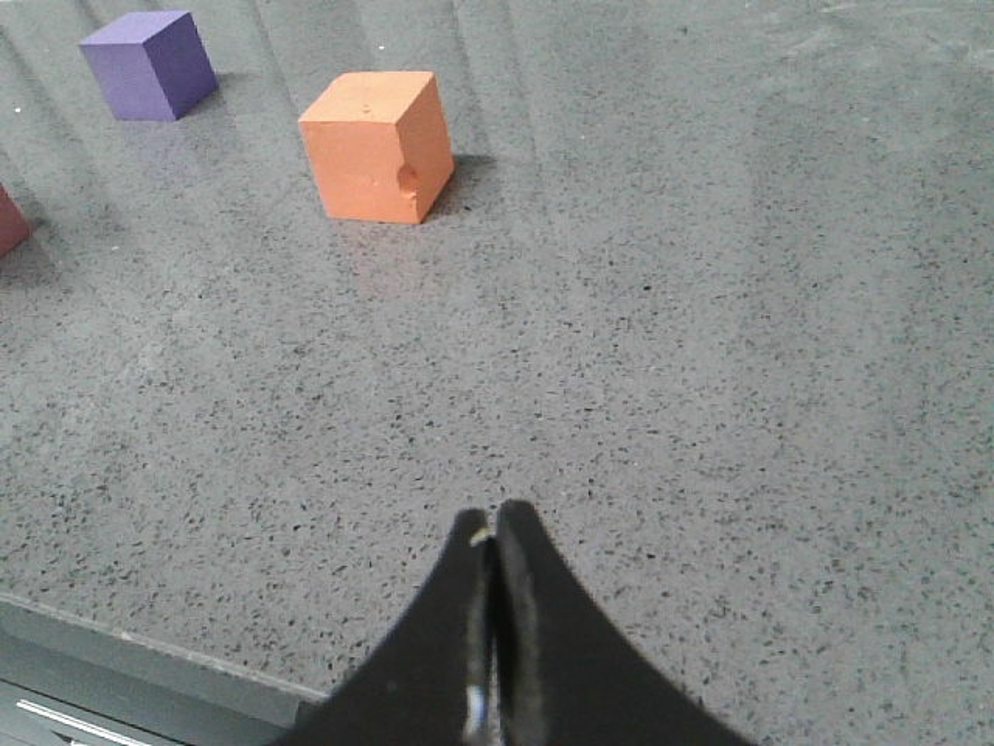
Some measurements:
object width the orange cube at pixel (375, 132) (mm): 79
farther item, the purple cube at pixel (146, 58) vs the orange cube at pixel (375, 132): purple cube
line length the purple cube at pixel (146, 58) to the orange cube at pixel (375, 132) (mm): 274
